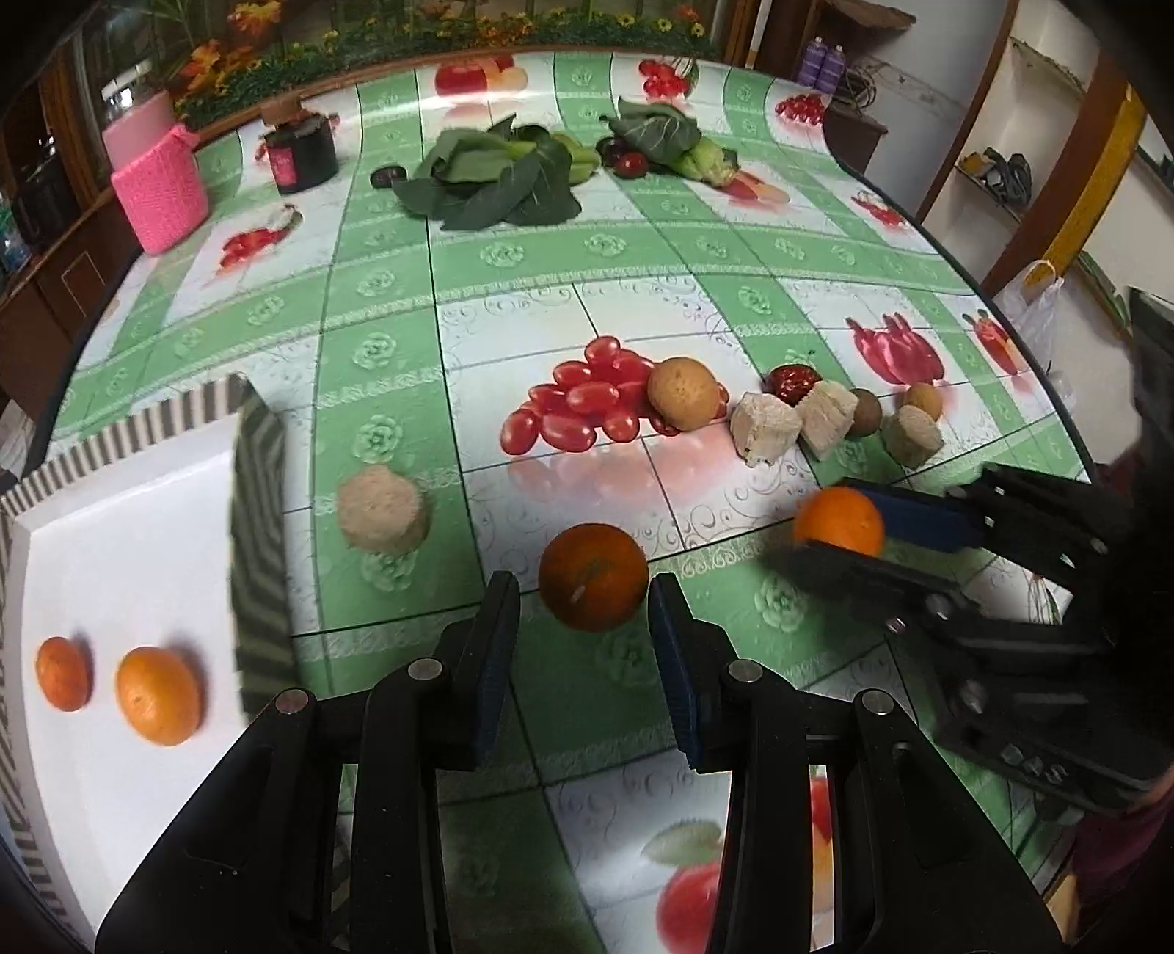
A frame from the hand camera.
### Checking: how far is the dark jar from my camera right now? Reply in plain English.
It's roughly 227 mm from the lens.

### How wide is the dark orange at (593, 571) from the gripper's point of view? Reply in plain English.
Looks like 30 mm.

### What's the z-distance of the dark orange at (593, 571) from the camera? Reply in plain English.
116 mm.

